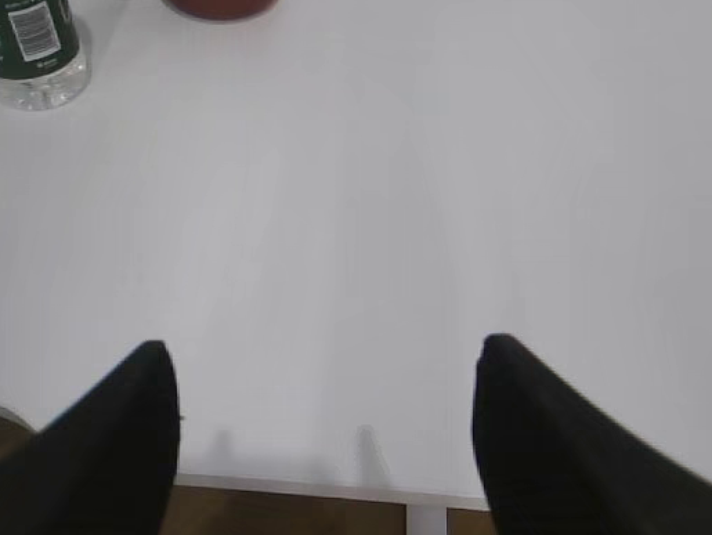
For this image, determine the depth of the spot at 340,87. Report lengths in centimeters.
41.9
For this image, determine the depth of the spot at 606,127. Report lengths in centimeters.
41.8
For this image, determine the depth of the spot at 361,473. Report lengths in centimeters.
28.5
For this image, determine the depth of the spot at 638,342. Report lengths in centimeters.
33.4
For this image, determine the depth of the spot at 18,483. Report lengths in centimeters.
7.5
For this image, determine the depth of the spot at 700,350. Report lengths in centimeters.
33.5
